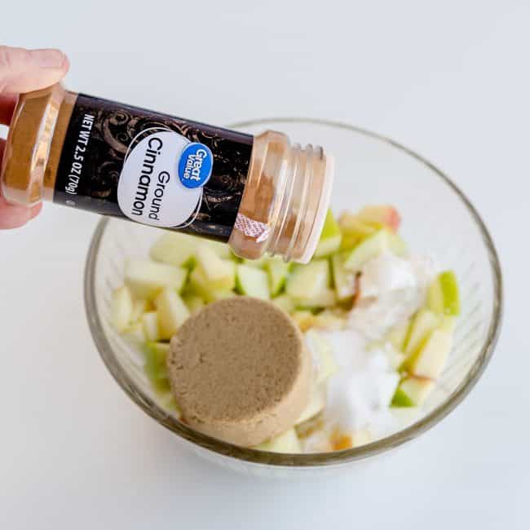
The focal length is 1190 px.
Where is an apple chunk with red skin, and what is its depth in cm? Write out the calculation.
Location: (381, 216)
Endpoints: (359, 211), (400, 220)
Apparent size = sqrt((400 - 359)^2 + (220 - 211)^2) = 42 px
True size: about 2.3 cm
Distance from the camera = focal length * true size / apparent size = 1190 * 2.3 / 42 = 65.2 cm
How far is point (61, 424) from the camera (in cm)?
61.0
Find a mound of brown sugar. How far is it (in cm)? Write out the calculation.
Location: (240, 370)
Endpoints: (213, 303), (268, 437)
Apparent size = sqrt((268 - 213)^2 + (437 - 303)^2) = 145 px
True size: about 6.9 cm
Distance from the camera = focal length * true size / apparent size = 1190 * 6.9 / 145 = 56.6 cm
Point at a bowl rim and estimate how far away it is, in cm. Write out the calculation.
Location: (312, 457)
Endpoints: (117, 378), (501, 300)
Apparent size = sqrt((501 - 117)^2 + (378 - 300)^2) = 392 px
True size: about 17.9 cm
Distance from the camera = focal length * true size / apparent size = 1190 * 17.9 / 392 = 54.3 cm
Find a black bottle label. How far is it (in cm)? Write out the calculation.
Location: (152, 167)
Endpoints: (64, 147), (243, 188)
Apparent size = sqrt((243 - 64)^2 + (188 - 147)^2) = 184 px
True size: about 7.5 cm
Distance from the camera = focal length * true size / apparent size = 1190 * 7.5 / 184 = 48.5 cm
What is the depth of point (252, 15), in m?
0.791
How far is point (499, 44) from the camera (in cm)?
78.0
